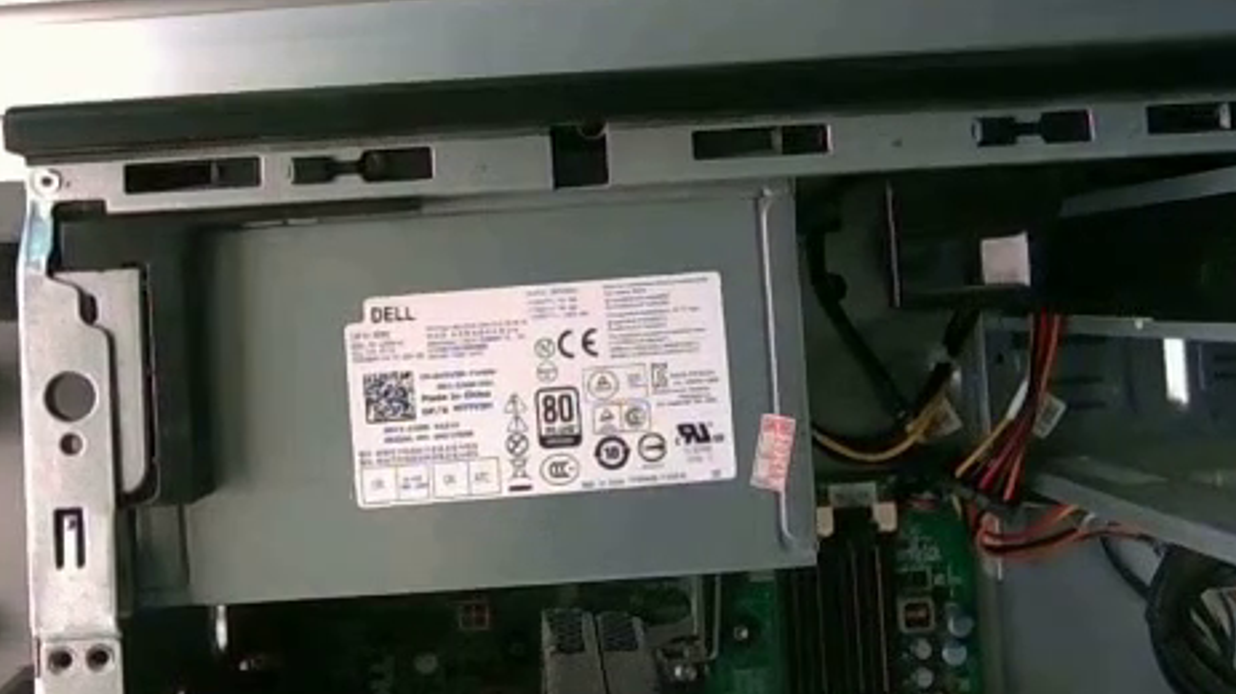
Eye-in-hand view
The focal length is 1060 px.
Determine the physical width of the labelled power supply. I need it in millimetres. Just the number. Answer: 77
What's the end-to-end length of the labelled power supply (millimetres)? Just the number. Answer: 120
